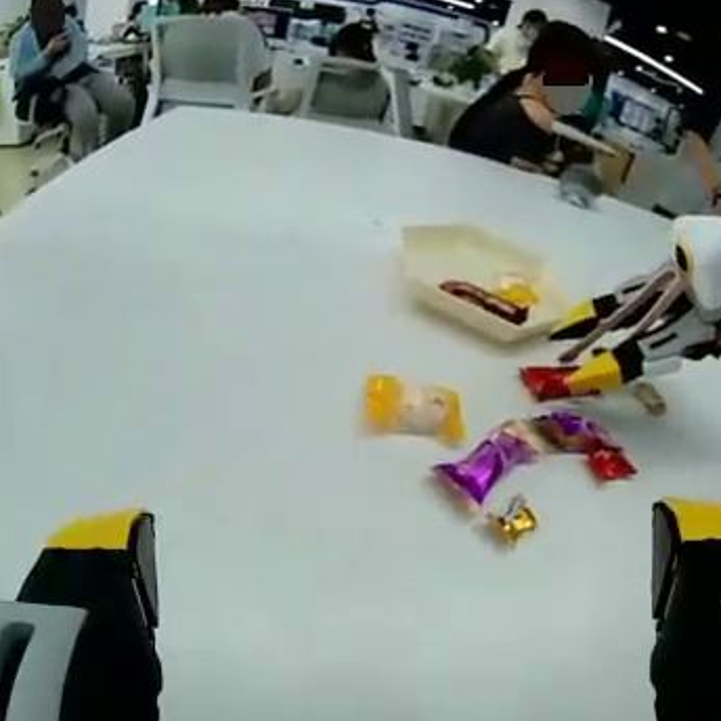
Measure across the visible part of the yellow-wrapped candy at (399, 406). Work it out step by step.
Physical size ≈ 7.2 cm
Endpoints: (364, 401), (462, 416)
Size in the image = √((462 − 364)² + (416 − 401)²) = 99 px
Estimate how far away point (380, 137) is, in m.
1.036
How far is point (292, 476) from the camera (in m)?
0.247
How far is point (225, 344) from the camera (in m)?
0.324
